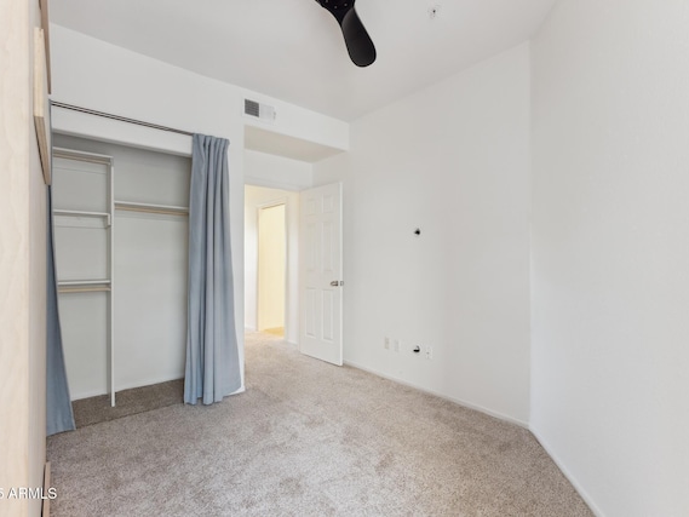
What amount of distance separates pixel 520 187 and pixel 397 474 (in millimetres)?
2079

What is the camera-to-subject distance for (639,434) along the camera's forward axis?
4.44ft

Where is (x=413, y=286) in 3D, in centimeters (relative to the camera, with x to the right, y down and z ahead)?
(66, 26, 339)

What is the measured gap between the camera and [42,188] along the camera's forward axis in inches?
64.7

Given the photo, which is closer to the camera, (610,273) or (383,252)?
(610,273)

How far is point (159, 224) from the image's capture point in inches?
137

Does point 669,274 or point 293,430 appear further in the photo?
point 293,430

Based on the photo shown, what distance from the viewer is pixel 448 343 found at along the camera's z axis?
308 centimetres

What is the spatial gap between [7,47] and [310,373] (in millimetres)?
3507

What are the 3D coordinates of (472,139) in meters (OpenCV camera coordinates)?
(1.05, -0.97, 2.90)

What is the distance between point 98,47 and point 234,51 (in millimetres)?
939

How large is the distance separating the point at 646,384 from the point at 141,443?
2.78m

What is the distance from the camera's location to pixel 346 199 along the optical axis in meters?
4.17

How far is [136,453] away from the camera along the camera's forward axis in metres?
2.26

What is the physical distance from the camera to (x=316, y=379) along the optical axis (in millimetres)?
3600

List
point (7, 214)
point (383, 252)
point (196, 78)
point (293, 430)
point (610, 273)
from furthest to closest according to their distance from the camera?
1. point (383, 252)
2. point (196, 78)
3. point (293, 430)
4. point (610, 273)
5. point (7, 214)

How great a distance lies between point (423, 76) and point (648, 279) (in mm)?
2448

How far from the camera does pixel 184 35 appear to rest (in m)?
2.58

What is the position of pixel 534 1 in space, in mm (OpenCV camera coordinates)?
(1157, -1561, 2145)

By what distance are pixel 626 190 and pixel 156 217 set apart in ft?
11.7

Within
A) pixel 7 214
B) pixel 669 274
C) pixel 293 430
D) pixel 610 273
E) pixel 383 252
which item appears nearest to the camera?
pixel 7 214

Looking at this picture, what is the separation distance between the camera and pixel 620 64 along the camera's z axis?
4.96 ft

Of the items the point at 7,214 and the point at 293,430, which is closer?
the point at 7,214
